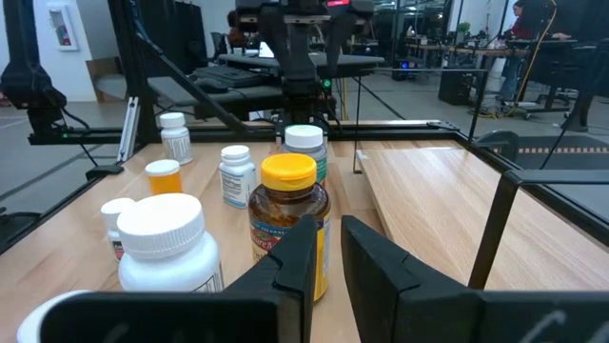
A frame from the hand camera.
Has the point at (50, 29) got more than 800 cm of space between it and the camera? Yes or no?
No

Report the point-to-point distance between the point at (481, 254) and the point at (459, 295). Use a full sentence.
The vector from the point at (481, 254) to the point at (459, 295) has a length of 13.1 cm.

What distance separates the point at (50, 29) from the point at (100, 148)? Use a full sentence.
The point at (50, 29) and the point at (100, 148) sit about 465.9 cm from each other.

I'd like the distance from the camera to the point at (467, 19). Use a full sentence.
The distance between the lens and the point at (467, 19) is 407.2 cm.

